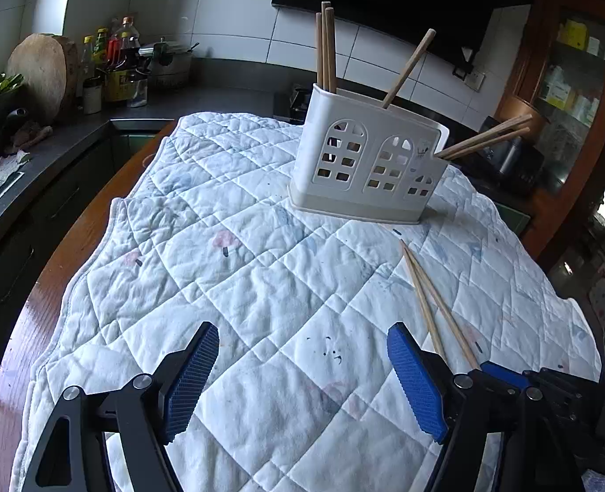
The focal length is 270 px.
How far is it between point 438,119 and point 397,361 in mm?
1333

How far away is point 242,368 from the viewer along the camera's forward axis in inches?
6.68

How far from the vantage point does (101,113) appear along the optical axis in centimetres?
54.5

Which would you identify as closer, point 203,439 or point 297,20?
point 203,439

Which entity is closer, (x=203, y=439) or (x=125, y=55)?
(x=203, y=439)

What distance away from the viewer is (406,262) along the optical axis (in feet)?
0.974

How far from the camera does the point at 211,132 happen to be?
1.512ft

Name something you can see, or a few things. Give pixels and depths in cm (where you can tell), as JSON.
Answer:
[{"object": "white quilted cloth", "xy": [256, 278], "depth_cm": 23.2}, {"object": "wooden table", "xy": [57, 278]}, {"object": "white utensil holder", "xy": [366, 168], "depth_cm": 29.4}, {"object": "wooden cabinet", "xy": [565, 80]}, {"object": "dark counter", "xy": [80, 133]}]

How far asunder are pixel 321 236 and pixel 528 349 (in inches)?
11.82

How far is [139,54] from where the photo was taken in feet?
1.830

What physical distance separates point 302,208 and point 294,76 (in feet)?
2.921

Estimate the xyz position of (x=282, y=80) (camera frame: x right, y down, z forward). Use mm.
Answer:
(-79, -668, 954)

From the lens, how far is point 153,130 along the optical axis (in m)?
0.567

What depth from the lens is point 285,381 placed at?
169mm

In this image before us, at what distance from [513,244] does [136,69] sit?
1035 mm

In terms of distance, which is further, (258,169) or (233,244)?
(258,169)

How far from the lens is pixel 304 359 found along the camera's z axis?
18.5 centimetres

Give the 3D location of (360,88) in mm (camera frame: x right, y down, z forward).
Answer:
(242, -669, 1000)
